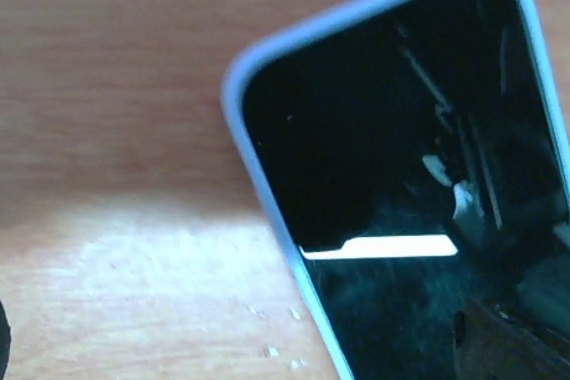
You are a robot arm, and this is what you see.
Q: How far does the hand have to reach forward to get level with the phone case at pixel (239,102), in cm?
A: 4.0
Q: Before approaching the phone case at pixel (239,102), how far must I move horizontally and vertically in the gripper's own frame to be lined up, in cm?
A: right by 0.2, then up by 3.2
